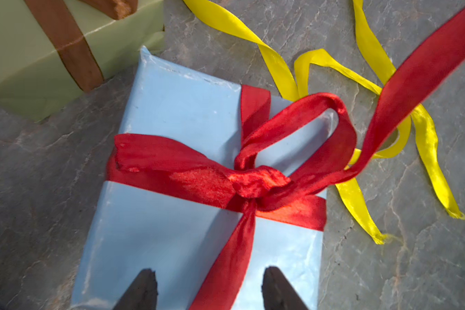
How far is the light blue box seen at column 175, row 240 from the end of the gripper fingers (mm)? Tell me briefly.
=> 28 millimeters in a straight line.
